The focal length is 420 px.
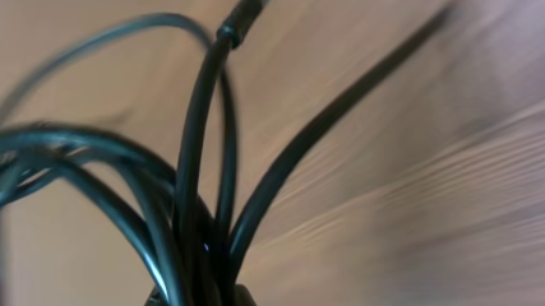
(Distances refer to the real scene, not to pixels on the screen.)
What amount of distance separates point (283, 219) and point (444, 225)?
0.218 metres

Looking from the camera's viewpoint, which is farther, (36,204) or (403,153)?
(36,204)

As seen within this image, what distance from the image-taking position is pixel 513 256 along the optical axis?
0.394 metres

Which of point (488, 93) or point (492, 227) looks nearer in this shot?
point (488, 93)

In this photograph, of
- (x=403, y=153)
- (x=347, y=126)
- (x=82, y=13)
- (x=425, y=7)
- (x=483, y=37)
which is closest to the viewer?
(x=483, y=37)

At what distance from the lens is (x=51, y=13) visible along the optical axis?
19.65 inches

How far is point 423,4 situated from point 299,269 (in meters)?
0.374

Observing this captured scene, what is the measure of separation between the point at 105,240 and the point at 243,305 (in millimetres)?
819

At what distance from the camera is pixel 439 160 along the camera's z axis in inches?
16.26

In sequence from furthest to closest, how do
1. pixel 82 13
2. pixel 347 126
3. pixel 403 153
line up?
pixel 82 13, pixel 347 126, pixel 403 153

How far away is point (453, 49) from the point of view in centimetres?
37.8

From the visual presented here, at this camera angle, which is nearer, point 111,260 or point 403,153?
point 403,153

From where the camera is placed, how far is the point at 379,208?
473 millimetres

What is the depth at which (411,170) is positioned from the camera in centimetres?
43.6

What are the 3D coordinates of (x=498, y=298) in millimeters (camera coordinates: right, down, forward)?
(208, 136, 414)

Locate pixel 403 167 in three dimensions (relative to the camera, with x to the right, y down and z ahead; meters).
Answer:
(0.131, 0.015, 0.440)

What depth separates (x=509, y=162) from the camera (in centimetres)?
37.4

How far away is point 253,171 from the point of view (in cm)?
60.0

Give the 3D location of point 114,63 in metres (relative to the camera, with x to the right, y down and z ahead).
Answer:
(-0.269, -0.153, 0.673)

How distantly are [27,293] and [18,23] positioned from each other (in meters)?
0.495

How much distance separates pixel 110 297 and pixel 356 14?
680mm

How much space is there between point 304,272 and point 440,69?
327mm

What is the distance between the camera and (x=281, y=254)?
0.609 metres
